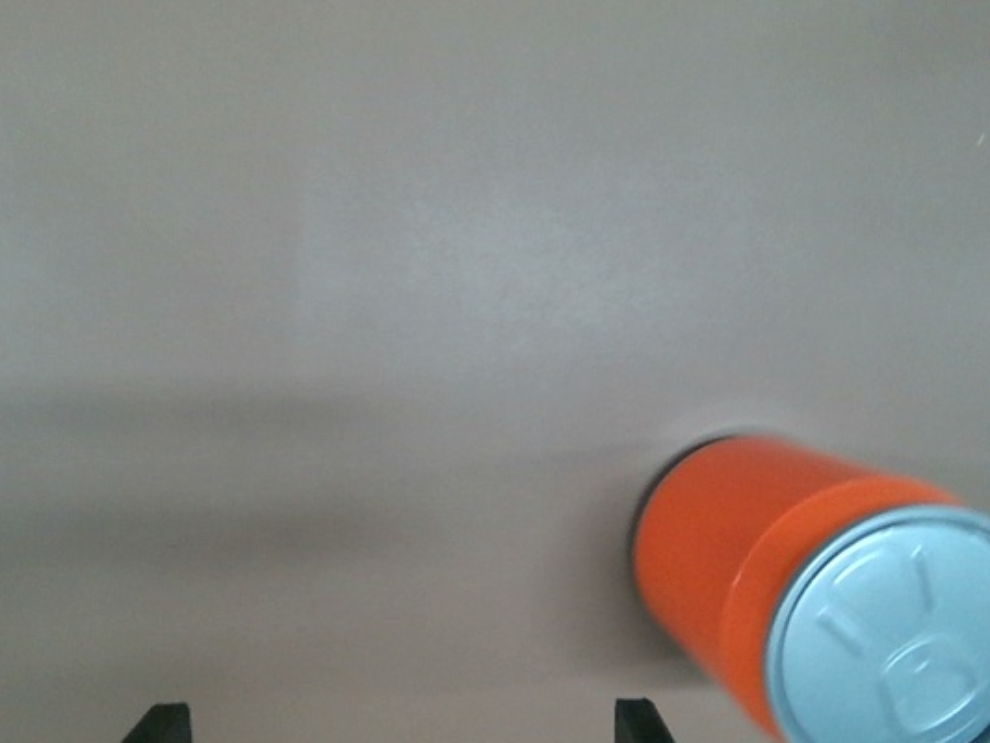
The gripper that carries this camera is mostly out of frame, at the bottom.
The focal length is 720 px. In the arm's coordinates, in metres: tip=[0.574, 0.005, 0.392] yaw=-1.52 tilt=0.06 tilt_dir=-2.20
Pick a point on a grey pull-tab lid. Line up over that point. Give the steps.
Grey pull-tab lid: at (903, 651)
Where the gripper would land: (407, 447)
Gap right in the picture ≈ 0.267 m
Gap up in the picture ≈ -0.088 m
Picture right, in the arm's axes = (cos(yaw), sin(yaw)) = (cos(-1.52), sin(-1.52)) = (0.051, -0.999)
Picture up, in the arm's axes = (-sin(yaw), cos(yaw)) = (0.999, 0.051)
Move = gap right × picture right + gap up × picture up = 0.267 × (0.051, -0.999) + (-0.088) × (0.999, 0.051) = (-0.074, -0.271) m
Goal = tip + move = (0.574, 0.005) + (-0.074, -0.271) = (0.500, -0.266) m
Length of the move = √((-0.074)² + (-0.271)²) = 0.281 m
Lined up before moving (within 0.02 m)? 0.281 ≥ 0.02, so no
